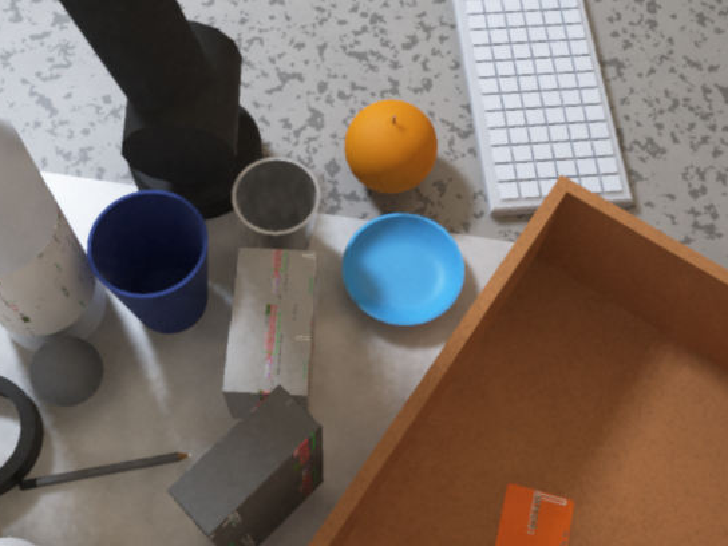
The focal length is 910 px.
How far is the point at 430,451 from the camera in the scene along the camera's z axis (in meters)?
0.73

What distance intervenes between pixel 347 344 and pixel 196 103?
23.4cm

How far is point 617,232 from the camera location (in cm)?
70.5

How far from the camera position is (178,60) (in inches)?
26.08

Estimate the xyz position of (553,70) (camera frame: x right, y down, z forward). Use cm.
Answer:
(18.2, -19.5, 87.5)

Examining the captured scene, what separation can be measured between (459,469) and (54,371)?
0.33m

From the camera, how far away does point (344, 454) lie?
0.73m

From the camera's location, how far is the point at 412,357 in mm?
768

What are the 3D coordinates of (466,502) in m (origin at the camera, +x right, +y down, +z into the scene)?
(0.081, 0.181, 0.718)

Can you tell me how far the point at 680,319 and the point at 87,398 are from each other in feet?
1.59

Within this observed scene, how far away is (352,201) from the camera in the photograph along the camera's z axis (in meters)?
0.83

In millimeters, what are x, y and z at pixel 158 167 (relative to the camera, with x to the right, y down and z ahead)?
(-169, -86, 745)

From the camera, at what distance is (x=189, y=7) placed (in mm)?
912

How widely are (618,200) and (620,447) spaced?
0.23m

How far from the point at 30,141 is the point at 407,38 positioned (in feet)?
1.23

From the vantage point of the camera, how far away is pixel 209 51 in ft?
2.38

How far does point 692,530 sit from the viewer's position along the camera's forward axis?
71.5 cm

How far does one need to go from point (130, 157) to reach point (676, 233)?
1.590 feet
